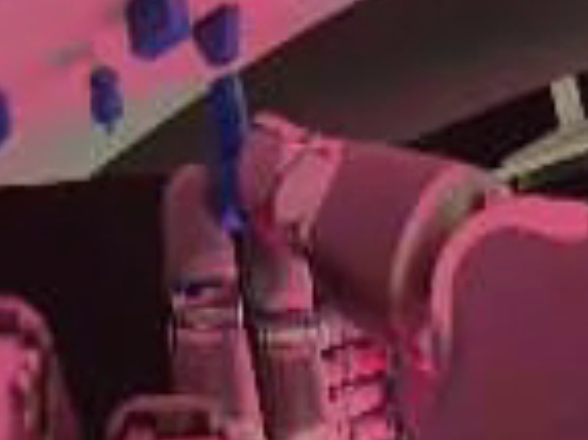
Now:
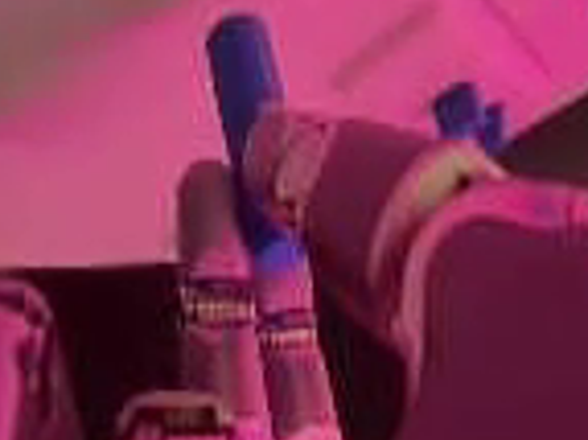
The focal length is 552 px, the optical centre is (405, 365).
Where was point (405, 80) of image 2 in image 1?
out of view
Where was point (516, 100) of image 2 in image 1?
[261, 2]
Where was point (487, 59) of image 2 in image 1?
out of view
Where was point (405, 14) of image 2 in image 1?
out of view
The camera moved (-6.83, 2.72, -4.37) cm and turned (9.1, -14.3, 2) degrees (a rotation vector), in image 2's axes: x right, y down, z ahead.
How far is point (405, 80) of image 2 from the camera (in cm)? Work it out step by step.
Match in image 1: out of view, so can't triangulate
Estimated depth ≈ 22.7 cm
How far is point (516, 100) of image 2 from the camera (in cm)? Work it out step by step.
Match in image 1: (261, 2)
Lens distortion: too large to triangulate
Estimated depth ≈ 28.1 cm
